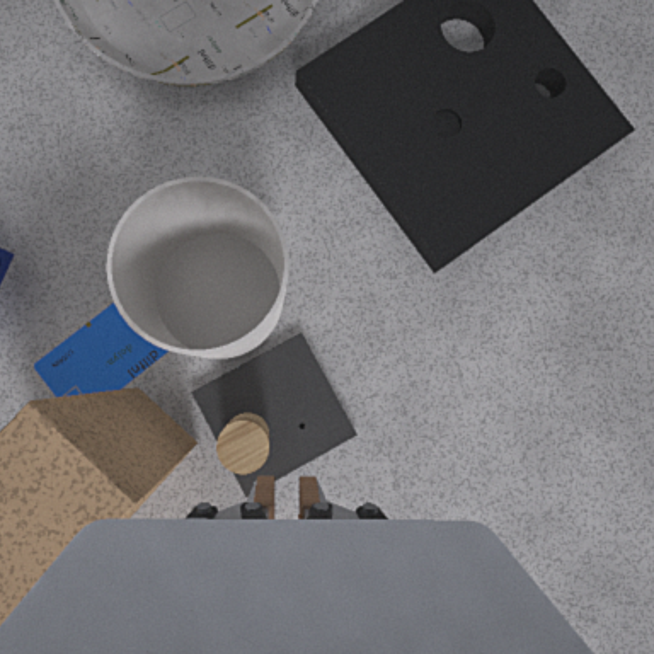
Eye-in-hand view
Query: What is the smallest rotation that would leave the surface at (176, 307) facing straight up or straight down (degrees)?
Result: ~0 degrees
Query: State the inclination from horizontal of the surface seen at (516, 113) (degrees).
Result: ~0 degrees
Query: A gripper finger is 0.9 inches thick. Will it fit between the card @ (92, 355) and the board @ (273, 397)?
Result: yes
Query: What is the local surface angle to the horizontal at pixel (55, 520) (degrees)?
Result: ~0 degrees
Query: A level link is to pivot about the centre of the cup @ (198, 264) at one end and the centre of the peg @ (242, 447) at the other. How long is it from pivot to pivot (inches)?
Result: ~4.1 inches
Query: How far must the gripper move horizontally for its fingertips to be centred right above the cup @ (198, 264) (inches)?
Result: ~4.5 inches
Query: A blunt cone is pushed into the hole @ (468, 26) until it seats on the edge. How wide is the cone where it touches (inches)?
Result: ~1.6 inches
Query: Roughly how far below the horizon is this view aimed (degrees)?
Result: ~81 degrees
